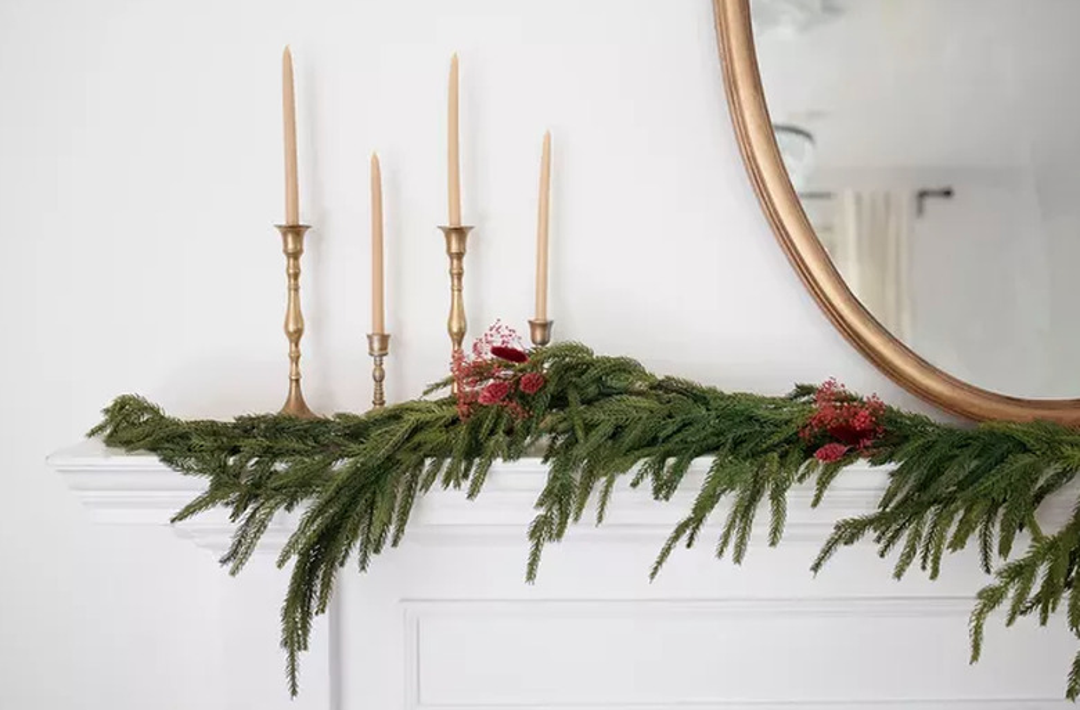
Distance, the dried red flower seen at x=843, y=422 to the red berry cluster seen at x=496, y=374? Estimated: 1.4 feet.
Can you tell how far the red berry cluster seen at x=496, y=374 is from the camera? Depth: 7.2 feet.
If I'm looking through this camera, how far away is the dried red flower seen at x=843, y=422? Estimated at 7.2 feet.
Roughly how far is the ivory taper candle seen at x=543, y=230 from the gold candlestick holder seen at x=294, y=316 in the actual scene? ~1.1 feet
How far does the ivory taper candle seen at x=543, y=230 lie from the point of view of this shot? The ivory taper candle seen at x=543, y=230 sits about 7.5 feet away.
